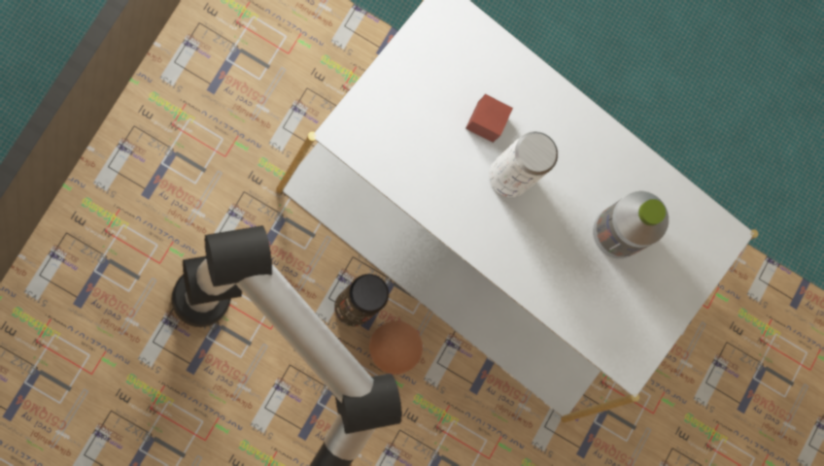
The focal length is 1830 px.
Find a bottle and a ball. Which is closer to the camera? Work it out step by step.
Bottle: at (631, 224), depth ≈ 215.7 cm
Ball: at (395, 347), depth ≈ 243.4 cm
Depths: 215.7 < 243.4
Closer: bottle
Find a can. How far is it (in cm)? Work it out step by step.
Location: (361, 300)
Edge pixels: (347, 286), (376, 314)
Span in the image = √((376 - 347)² + (314 - 286)²) = 40 px
True span ≈ 5.2 cm
Distance from the camera = focal length × true span / span in the image = 1830 × 5.2 / 40 = 237.9 cm
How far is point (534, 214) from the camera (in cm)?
225.1
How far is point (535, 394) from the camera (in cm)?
252.8
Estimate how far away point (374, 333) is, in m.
2.460
